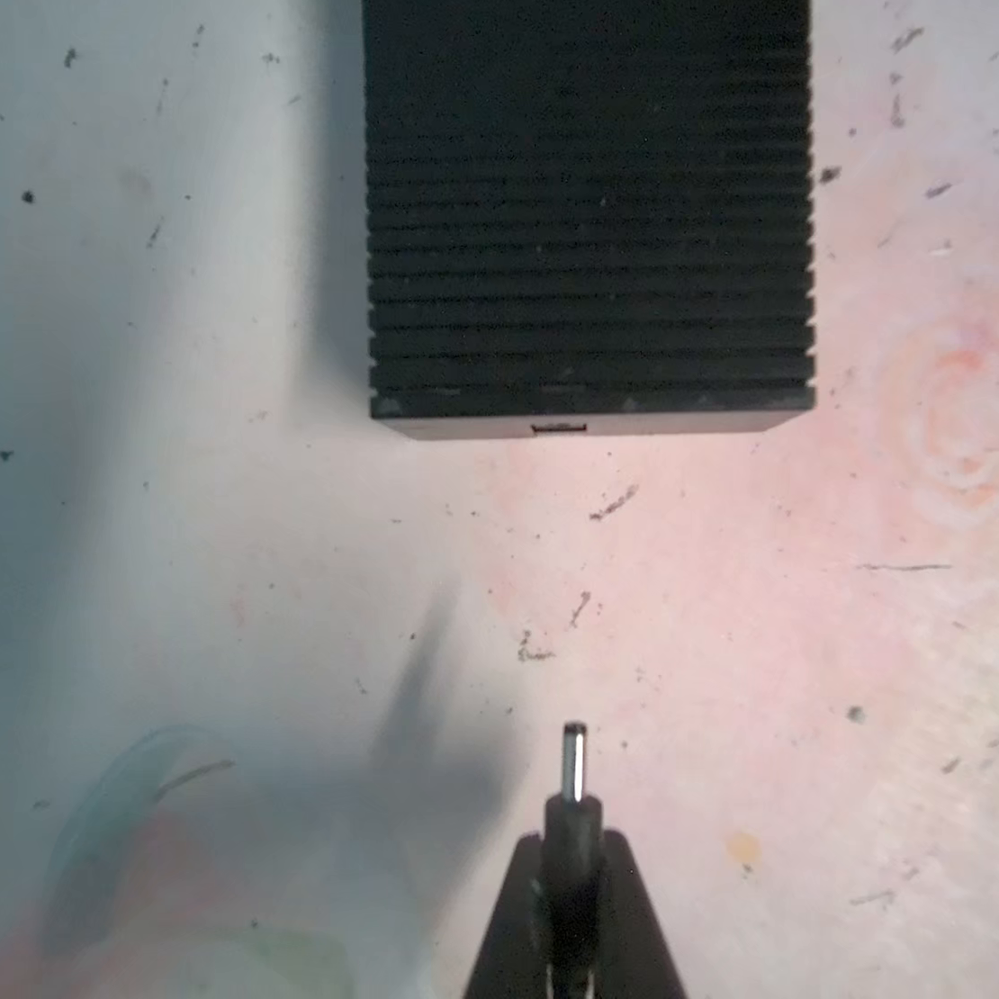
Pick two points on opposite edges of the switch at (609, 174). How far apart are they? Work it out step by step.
Actual size ≈ 6.5 cm
Edges: (366, 178), (809, 172)
Size in the image = √((809 - 366)² + (178 - 172)²) = 443 px
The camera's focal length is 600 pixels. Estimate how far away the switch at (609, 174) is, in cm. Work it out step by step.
Depth = focal length · actual size / size in the image = 600 · 6.5 / 443 = 8.8 cm
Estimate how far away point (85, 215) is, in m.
0.120
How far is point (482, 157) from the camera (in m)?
0.090
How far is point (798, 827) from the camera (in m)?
0.119
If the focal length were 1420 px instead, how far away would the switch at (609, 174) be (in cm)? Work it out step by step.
Depth = focal length · actual size / size in the image = 1420 · 6.5 / 443 = 20.8 cm
